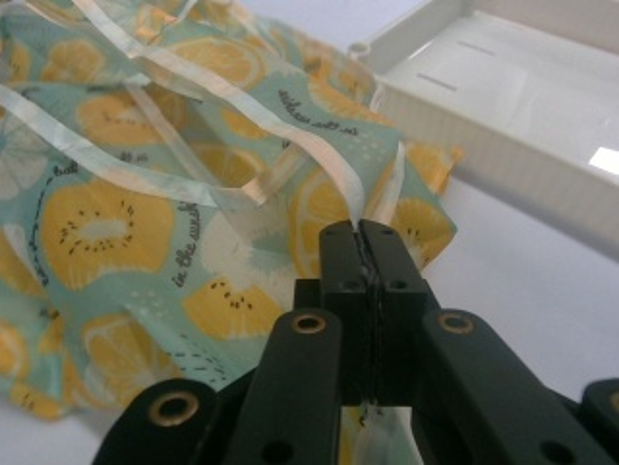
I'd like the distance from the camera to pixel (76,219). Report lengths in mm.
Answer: 168 millimeters.
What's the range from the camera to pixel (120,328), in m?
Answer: 0.153 meters.
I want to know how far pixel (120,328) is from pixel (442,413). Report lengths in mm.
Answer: 124 millimeters.
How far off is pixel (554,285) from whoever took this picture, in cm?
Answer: 21.9 centimeters.
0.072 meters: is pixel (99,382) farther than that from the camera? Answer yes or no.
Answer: Yes.
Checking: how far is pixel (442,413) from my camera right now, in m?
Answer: 0.067 meters.
